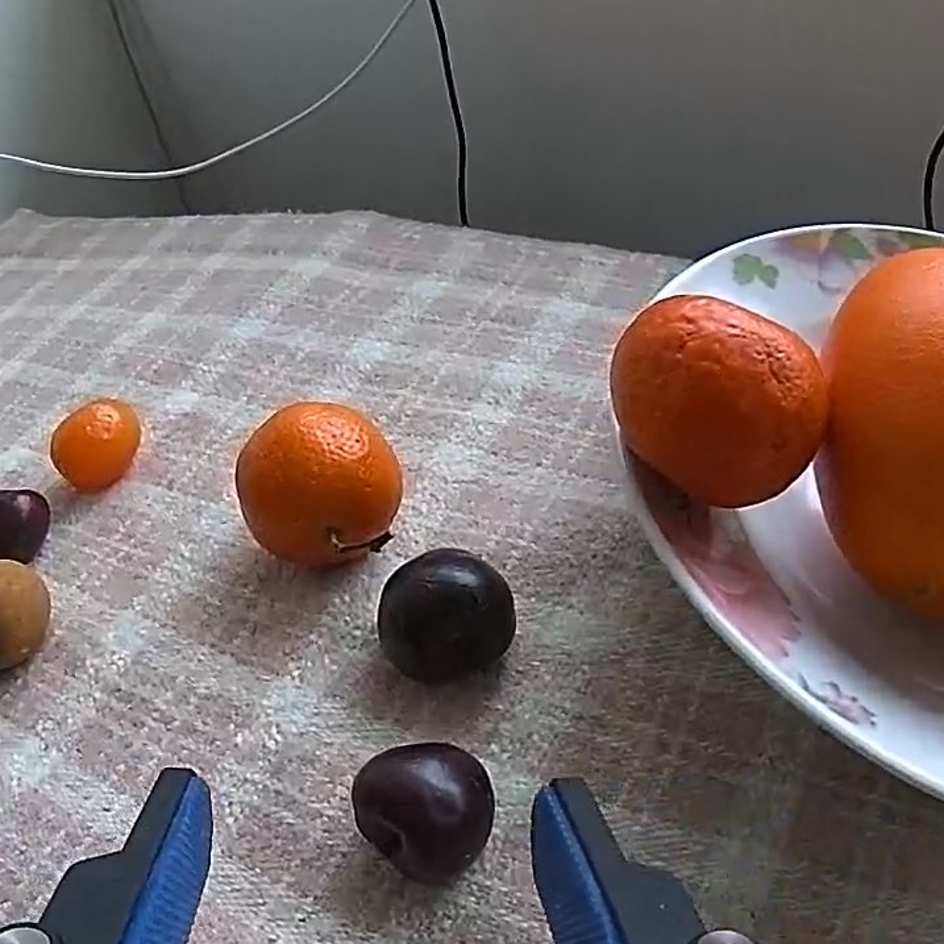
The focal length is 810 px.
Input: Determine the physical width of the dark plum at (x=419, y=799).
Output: 2.4 cm or so.
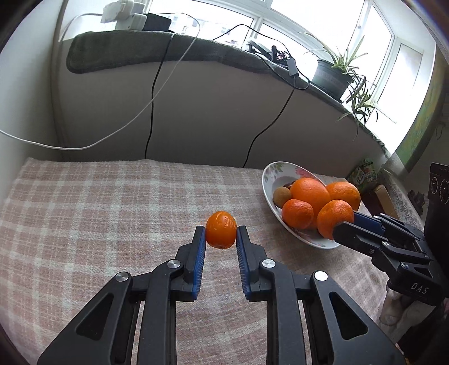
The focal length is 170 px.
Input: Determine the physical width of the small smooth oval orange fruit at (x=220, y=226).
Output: 2.1 cm or so.
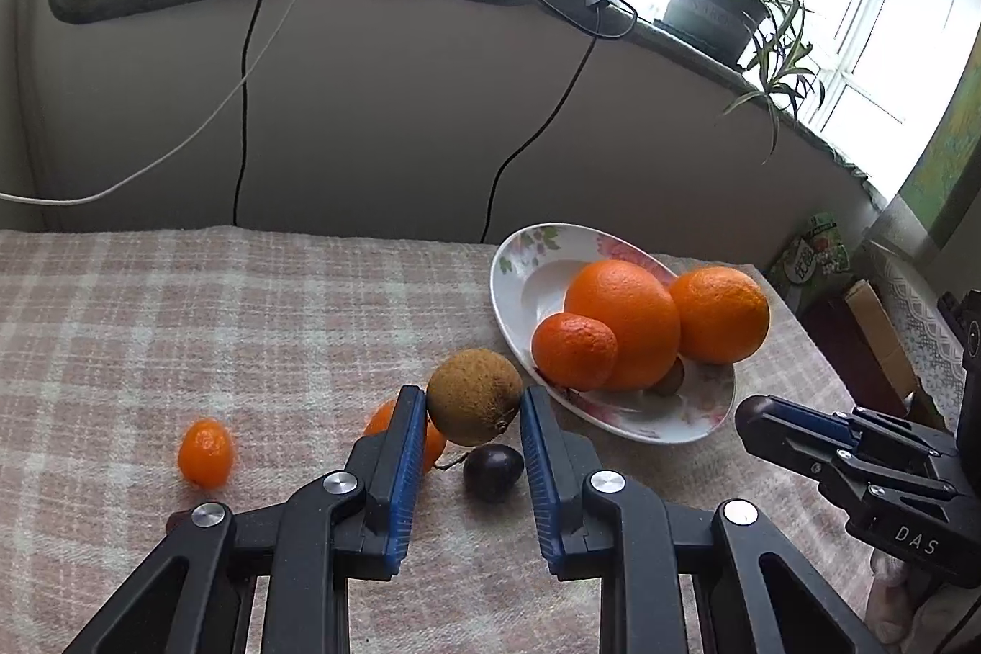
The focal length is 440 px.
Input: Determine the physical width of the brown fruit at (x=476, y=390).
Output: 2.7 cm or so.
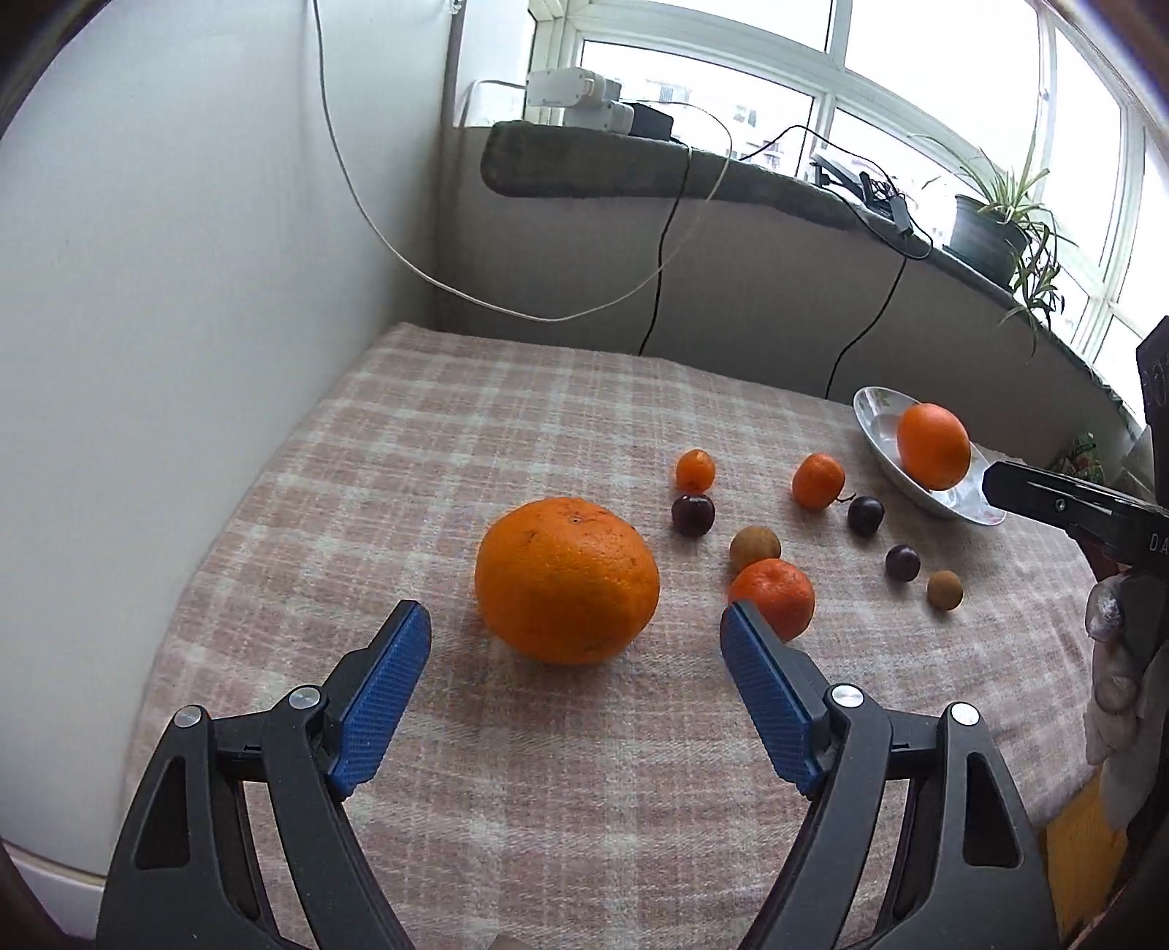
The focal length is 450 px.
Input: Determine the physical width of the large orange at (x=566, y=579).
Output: 6.8 cm or so.
